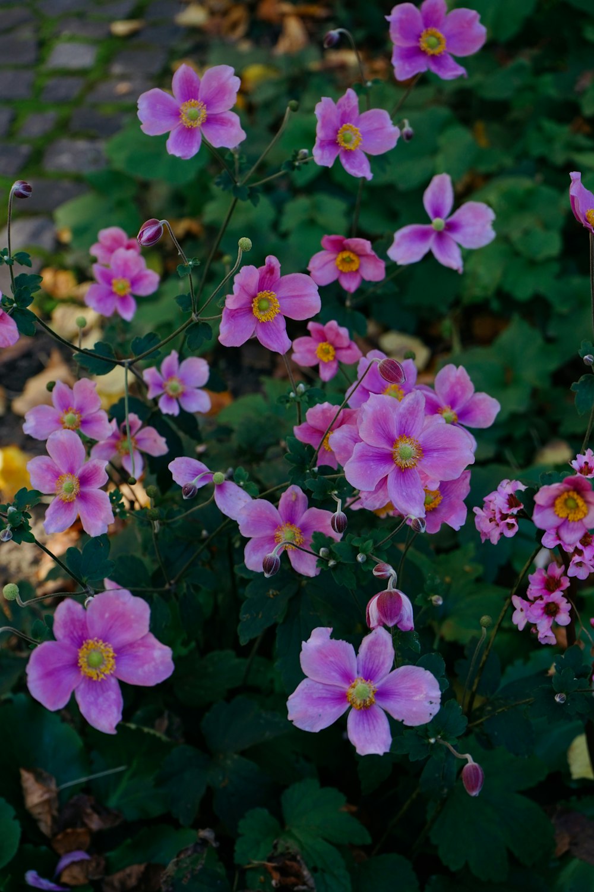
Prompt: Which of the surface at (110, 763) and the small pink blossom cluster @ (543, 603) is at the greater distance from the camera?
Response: The surface at (110, 763).

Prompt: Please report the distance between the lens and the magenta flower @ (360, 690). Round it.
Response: 26 inches.

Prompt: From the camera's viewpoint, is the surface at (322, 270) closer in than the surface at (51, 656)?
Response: No.

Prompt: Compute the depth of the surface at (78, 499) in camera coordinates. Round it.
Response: 29 inches.

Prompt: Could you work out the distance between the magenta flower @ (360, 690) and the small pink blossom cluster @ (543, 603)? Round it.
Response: 5 inches.

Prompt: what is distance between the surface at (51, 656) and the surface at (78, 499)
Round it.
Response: 4 inches.

